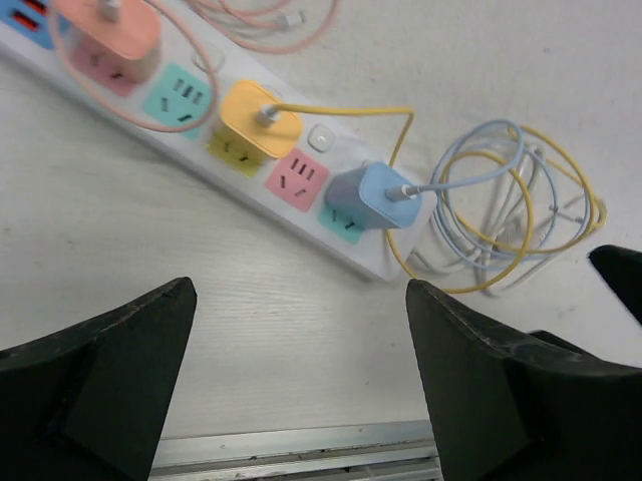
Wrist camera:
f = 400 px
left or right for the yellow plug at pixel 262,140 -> Left
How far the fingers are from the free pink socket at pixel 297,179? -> Roughly 12.3 centimetres
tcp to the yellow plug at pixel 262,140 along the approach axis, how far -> Roughly 8.9 centimetres
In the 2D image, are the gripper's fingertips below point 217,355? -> No
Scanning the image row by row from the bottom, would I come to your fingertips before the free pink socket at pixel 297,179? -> Yes
